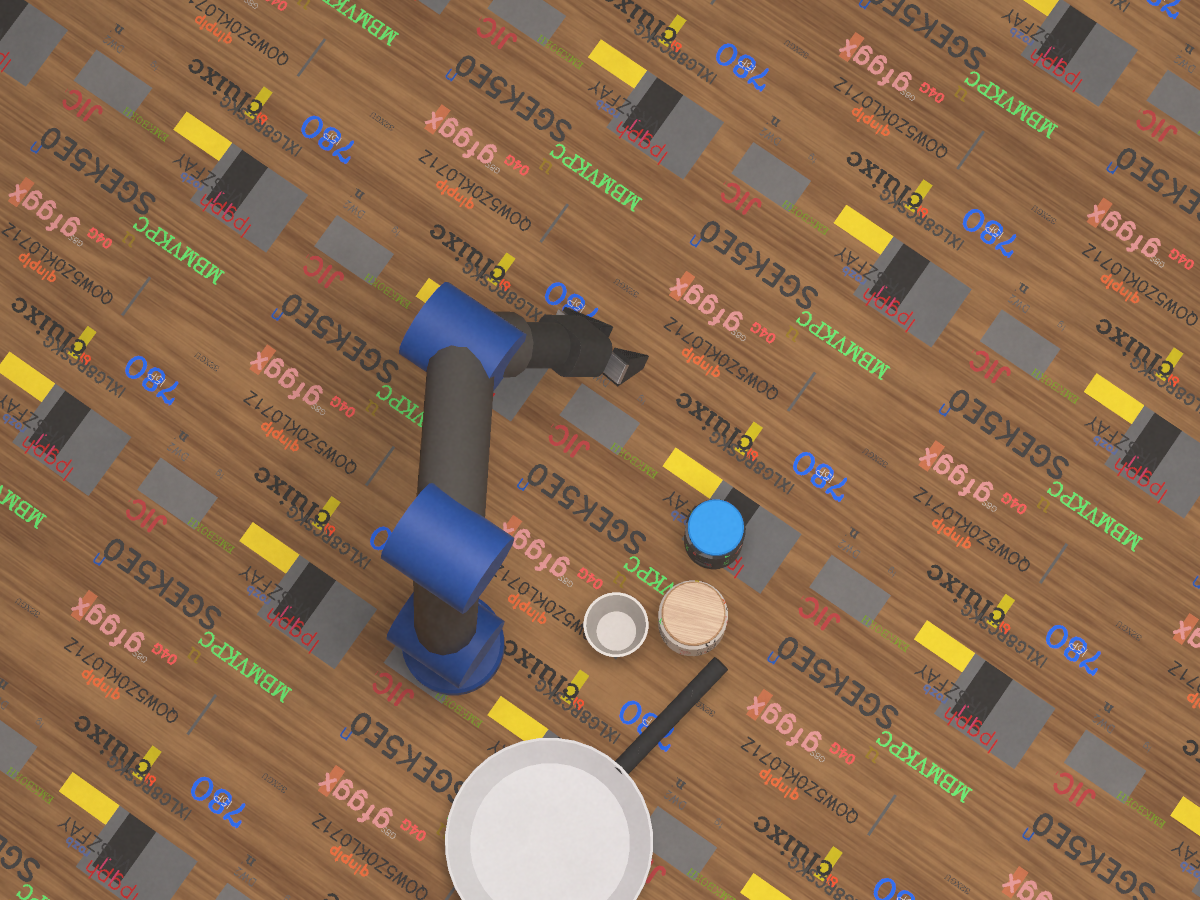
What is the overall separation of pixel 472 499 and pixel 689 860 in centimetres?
72.6

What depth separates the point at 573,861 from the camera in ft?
12.145

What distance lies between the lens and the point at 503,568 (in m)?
3.760

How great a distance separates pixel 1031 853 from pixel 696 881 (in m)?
0.391

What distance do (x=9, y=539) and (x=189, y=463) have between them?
230 mm

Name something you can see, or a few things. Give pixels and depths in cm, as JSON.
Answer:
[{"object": "jar", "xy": [692, 618], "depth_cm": 363.9}, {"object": "cup", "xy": [616, 624], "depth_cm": 374.5}]

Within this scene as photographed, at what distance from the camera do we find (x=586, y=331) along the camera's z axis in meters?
3.424

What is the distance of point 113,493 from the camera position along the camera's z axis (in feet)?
12.400

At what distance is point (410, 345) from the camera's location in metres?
3.287

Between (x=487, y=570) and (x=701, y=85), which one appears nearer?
(x=487, y=570)

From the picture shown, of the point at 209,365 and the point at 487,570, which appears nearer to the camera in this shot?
the point at 487,570

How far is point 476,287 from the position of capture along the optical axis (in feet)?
12.512

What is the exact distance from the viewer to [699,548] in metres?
3.638

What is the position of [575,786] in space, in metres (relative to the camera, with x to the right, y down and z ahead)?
(-0.029, 0.393, 3.715)

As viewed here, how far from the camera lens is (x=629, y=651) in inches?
144.31

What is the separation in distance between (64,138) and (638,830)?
3.551 feet

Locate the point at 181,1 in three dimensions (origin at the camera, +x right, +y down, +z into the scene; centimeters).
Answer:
(-50.9, -54.5, 387.3)
